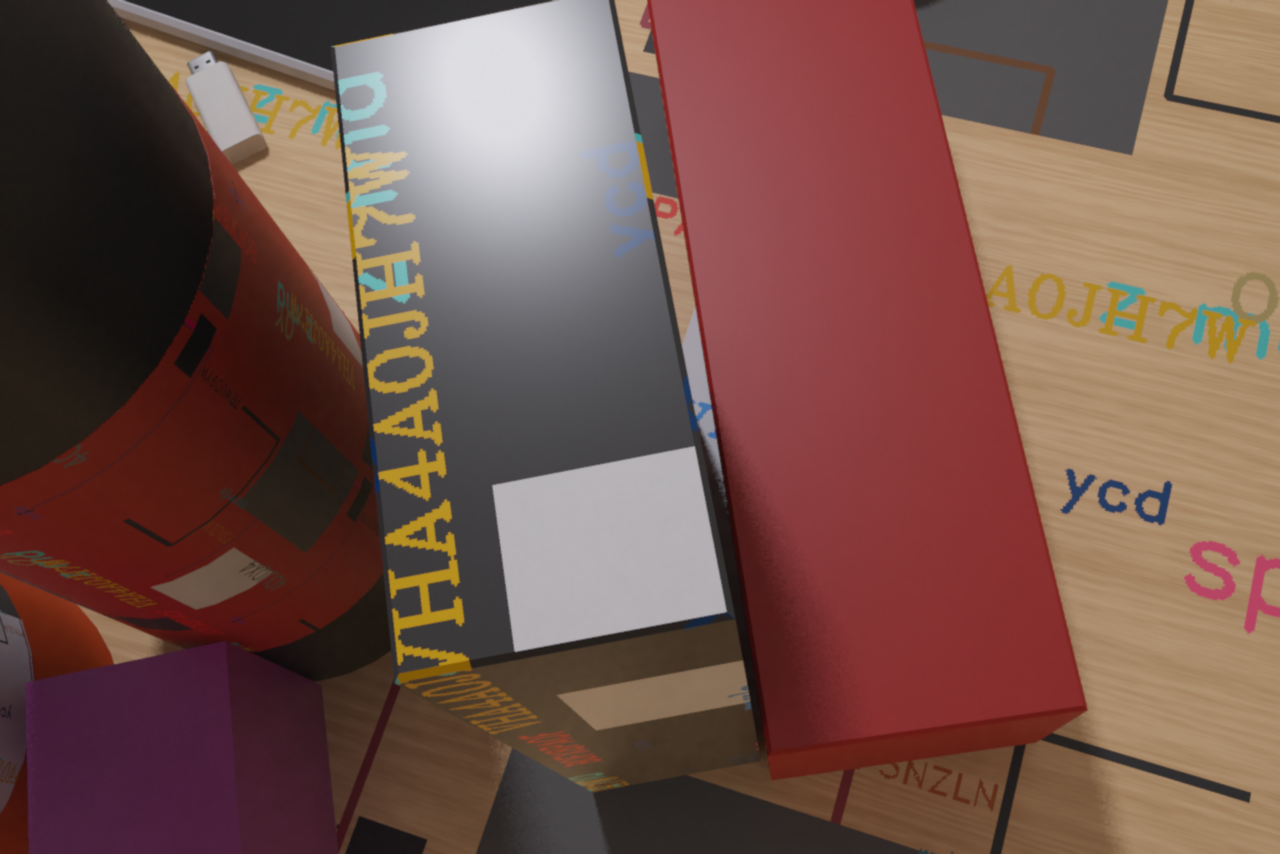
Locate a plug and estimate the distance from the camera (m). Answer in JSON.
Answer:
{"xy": [224, 108], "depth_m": 0.362}

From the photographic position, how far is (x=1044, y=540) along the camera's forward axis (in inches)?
9.88

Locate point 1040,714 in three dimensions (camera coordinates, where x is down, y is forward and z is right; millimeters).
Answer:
(52, 240, 73)

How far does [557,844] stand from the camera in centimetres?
29.4

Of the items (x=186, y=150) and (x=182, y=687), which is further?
(x=182, y=687)

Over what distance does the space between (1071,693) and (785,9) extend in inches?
6.30

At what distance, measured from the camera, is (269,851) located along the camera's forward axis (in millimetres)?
258

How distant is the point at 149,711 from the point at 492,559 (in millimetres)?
138

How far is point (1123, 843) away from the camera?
0.926 ft

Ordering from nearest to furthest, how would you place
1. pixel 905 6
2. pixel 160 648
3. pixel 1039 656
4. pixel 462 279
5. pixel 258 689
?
pixel 462 279 < pixel 1039 656 < pixel 258 689 < pixel 905 6 < pixel 160 648

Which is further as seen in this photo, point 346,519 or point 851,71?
point 851,71

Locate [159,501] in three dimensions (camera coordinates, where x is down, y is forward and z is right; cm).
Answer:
(1.1, 19.6, -7.2)

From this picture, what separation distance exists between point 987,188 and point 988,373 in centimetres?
9.2

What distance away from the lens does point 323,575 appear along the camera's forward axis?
255mm

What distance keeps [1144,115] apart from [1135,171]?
0.02 metres

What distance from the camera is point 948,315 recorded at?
0.879 ft

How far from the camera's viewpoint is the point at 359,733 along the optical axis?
30.7 centimetres

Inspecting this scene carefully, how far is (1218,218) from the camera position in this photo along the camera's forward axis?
328 millimetres
